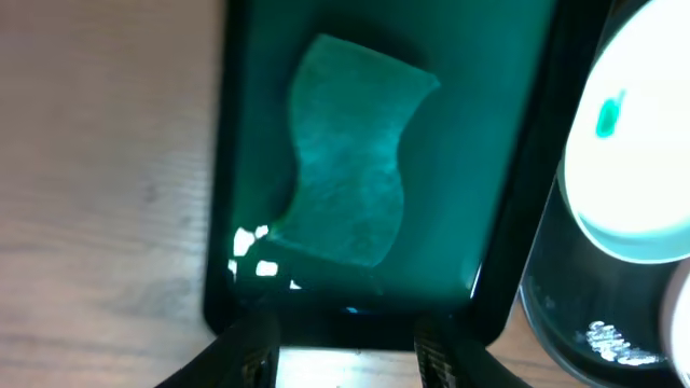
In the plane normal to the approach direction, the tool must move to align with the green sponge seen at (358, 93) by 6 mm right and 40 mm up.
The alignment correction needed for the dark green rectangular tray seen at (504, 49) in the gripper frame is 95 mm right and 59 mm up.
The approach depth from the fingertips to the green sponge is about 112 mm.
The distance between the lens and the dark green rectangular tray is 210 mm.
